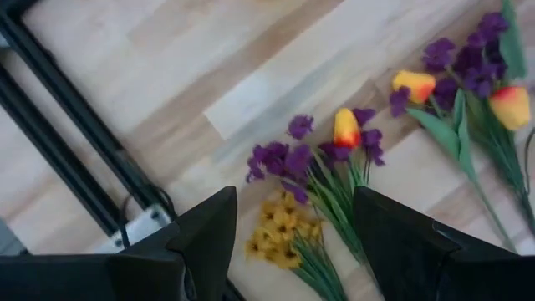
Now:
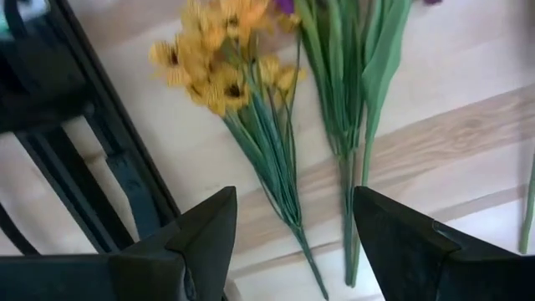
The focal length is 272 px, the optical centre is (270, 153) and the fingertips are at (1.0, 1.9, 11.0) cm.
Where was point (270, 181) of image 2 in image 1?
[326, 295]
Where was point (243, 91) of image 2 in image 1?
[295, 253]
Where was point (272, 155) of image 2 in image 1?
[320, 276]
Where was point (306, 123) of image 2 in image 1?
[335, 250]
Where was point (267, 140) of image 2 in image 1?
[315, 269]
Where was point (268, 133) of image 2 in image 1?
[313, 263]
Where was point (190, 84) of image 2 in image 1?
[265, 256]
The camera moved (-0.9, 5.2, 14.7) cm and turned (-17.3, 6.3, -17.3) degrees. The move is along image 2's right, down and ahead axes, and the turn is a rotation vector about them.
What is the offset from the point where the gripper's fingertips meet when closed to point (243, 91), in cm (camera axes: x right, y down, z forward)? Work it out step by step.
In image 1: (295, 253)
Lens distortion: small
With the camera's turn undone = (295, 253) rotated by (17.3, -6.3, 17.3) degrees = (248, 166)
Shift in y = 166 − 91 = 75 px
Pixels from centre = 166 − 153 = 13 px
Depth = (focal length × move down − pixels from centre × move ahead) / shift = (272 × 5.2 − 13 × 14.7) / 75 = (1414.4 − 191.1) / 75 = 1223.3 / 75 = 16.3 cm
Right of the camera = (x − centre x) × depth / focal length = (243 − 270) × 16.3 / 272 = -1.6 cm
Down from the camera = (y − centre y) × depth / focal length = (91 − 153) × 16.3 / 272 = -3.7 cm
Offset = (right, down, depth) − fingertips = (-1.6, -3.7, 16.3) − (1.0, 1.9, 11.0) = (-2.6, -5.6, 5.3) cm
Would closing now pinch that exact spot? no
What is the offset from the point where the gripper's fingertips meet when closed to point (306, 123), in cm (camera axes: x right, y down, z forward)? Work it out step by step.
In image 1: (335, 250)
Lens distortion: small
With the camera's turn undone = (335, 250) rotated by (17.3, -6.3, 17.3) degrees = (284, 174)
Shift in y = 174 − 123 = 51 px
Pixels from centre = 174 − 153 = 21 px
Depth = (focal length × move down − pixels from centre × move ahead) / shift = (272 × 5.2 − 21 × 14.7) / 51 = (1414.4 − 308.7) / 51 = 1105.7 / 51 = 21.7 cm
Right of the camera = (x − centre x) × depth / focal length = (306 − 270) × 21.7 / 272 = 2.9 cm
Down from the camera = (y − centre y) × depth / focal length = (123 − 153) × 21.7 / 272 = -2.4 cm
Offset = (right, down, depth) − fingertips = (2.9, -2.4, 21.7) − (1.0, 1.9, 11.0) = (1.9, -4.3, 10.7) cm
Would closing now pinch that exact spot? no
